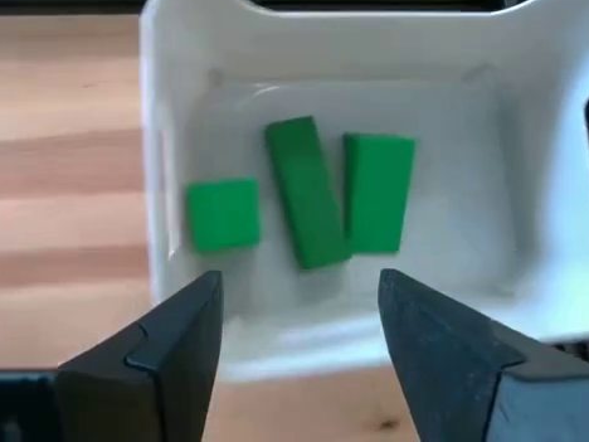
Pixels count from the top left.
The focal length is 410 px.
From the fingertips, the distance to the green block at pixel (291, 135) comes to 4.6in.
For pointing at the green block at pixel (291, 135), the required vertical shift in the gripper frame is up.
